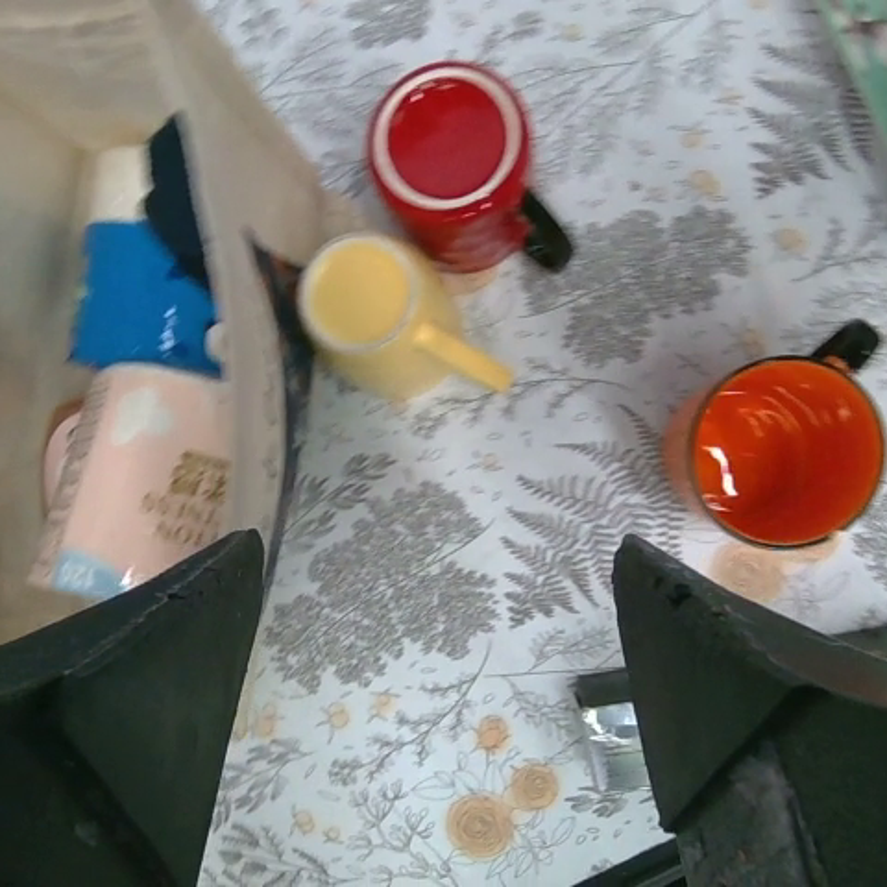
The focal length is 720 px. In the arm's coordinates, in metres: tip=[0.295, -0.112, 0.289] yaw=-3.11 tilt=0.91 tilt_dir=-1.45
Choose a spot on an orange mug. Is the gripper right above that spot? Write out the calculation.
Orange mug: at (778, 451)
Spot straight below the gripper: (492, 500)
Error right in the picture ~ 0.159 m
Error up in the picture ~ 0.029 m
Picture right, in the arm's axes = (cos(yaw), sin(yaw)) = (cos(-3.11), sin(-3.11)) = (-1.000, -0.032)
Picture up, in the arm's axes = (-sin(yaw), cos(yaw)) = (0.032, -1.000)
Move = error right * picture right + error up * picture up = 0.159 * (-1.000, -0.032) + 0.029 * (0.032, -1.000) = (-0.158, -0.034) m
Target = tip + move = (0.295, -0.112) + (-0.158, -0.034) = (0.137, -0.146) m
Length of the move = sqrt((-0.158)**2 + (-0.034)**2) = 0.162 m
Lined up (within 0.02 m)? 0.162 >= 0.02, so no
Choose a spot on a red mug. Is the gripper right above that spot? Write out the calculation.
Red mug: at (449, 128)
Spot straight below the gripper: (492, 500)
Error right in the picture ~ -0.018 m
Error up in the picture ~ 0.182 m
Picture right, in the arm's axes = (cos(yaw), sin(yaw)) = (cos(-3.11), sin(-3.11)) = (-1.000, -0.032)
Picture up, in the arm's axes = (-sin(yaw), cos(yaw)) = (0.032, -1.000)
Move = error right * picture right + error up * picture up = -0.018 * (-1.000, -0.032) + 0.182 * (0.032, -1.000) = (0.024, -0.181) m
Target = tip + move = (0.295, -0.112) + (0.024, -0.181) = (0.319, -0.293) m
Length of the move = sqrt(0.024**2 + (-0.181)**2) = 0.183 m
Lined up (within 0.02 m)? 0.183 >= 0.02, so no
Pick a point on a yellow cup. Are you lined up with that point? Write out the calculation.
Yellow cup: at (379, 315)
Spot straight below the gripper: (492, 500)
Error right in the picture ~ -0.047 m
Error up in the picture ~ 0.088 m
Picture right, in the arm's axes = (cos(yaw), sin(yaw)) = (cos(-3.11), sin(-3.11)) = (-1.000, -0.032)
Picture up, in the arm's axes = (-sin(yaw), cos(yaw)) = (0.032, -1.000)
Move = error right * picture right + error up * picture up = -0.047 * (-1.000, -0.032) + 0.088 * (0.032, -1.000) = (0.050, -0.086) m
Target = tip + move = (0.295, -0.112) + (0.050, -0.086) = (0.345, -0.198) m
Length of the move = sqrt(0.050**2 + (-0.086)**2) = 0.099 m
Lined up (within 0.02 m)? 0.099 >= 0.02, so no
